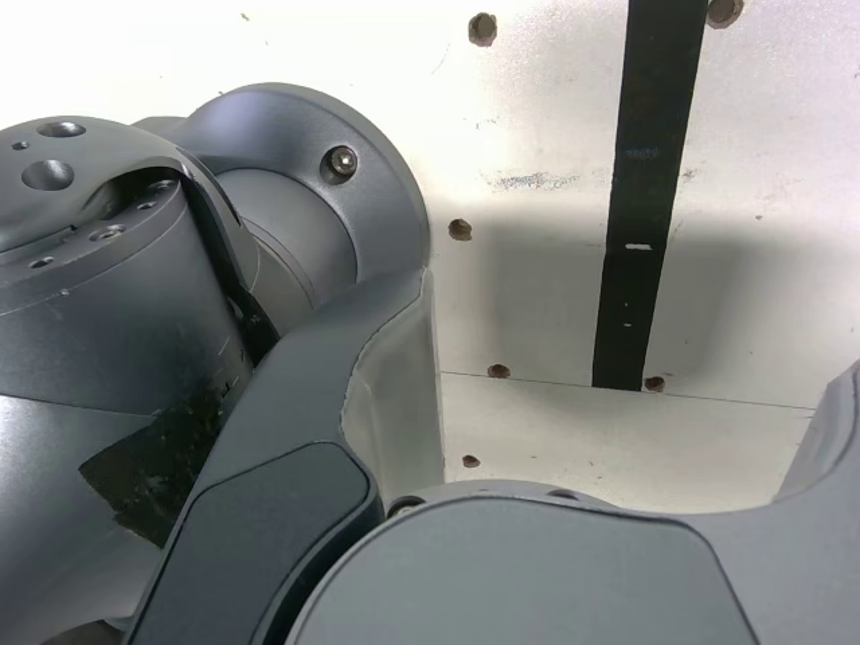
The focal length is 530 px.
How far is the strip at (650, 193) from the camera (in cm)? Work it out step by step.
Real span ~ 2.0 cm
Opposite edges: (612, 190), (675, 196)
Span in pixels = sqrt((675 - 612)**2 + (196 - 190)**2) = 63 px
Depth = focal length * real span / span in pixels = 530 * 2.0 / 63 = 16.8 cm
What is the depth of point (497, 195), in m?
0.182
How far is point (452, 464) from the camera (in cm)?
28.0
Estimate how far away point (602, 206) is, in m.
0.175
